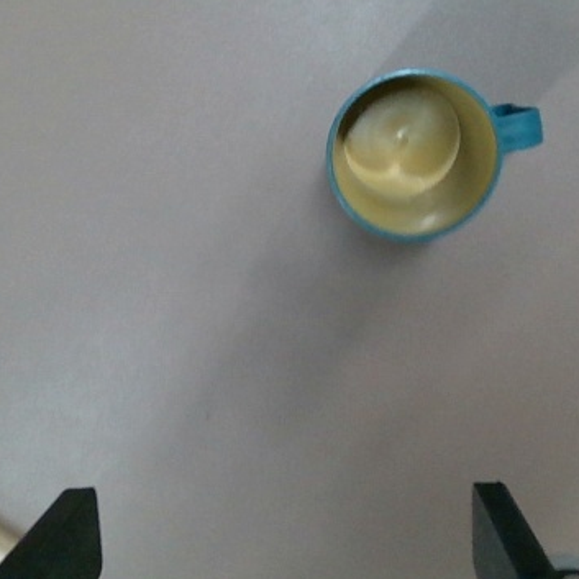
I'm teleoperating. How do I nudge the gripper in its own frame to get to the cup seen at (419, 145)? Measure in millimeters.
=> The hand-frame displacement from the fingertips to the cup seen at (419, 145) is 69 millimeters to the right, 106 millimeters up and 247 millimeters forward.
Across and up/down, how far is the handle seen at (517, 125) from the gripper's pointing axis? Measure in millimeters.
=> Go 105 millimeters to the right and 110 millimeters up.
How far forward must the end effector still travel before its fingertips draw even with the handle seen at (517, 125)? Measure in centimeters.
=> Something like 16.2 centimeters.
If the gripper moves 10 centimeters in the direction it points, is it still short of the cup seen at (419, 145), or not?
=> yes
